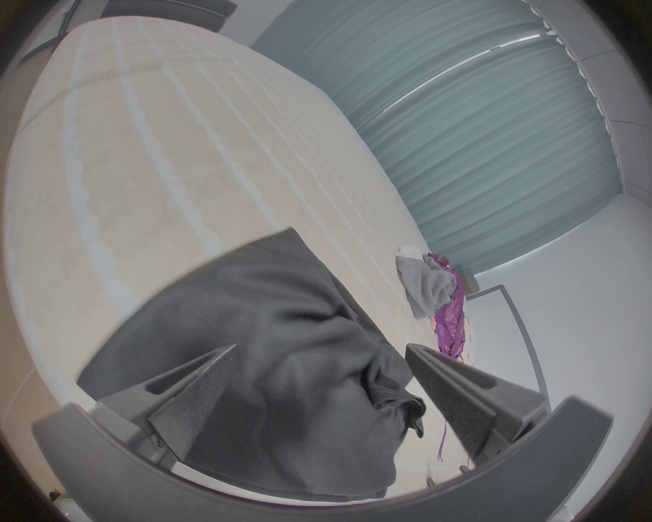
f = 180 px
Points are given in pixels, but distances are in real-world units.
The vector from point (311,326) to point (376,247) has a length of 0.271m.
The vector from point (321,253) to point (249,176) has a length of 0.128m.
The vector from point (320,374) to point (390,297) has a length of 0.235m.
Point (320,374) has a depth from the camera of 0.142m.
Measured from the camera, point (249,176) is 0.188m away.
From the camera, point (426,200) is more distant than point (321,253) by 1.157m.
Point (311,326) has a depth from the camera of 0.153m.
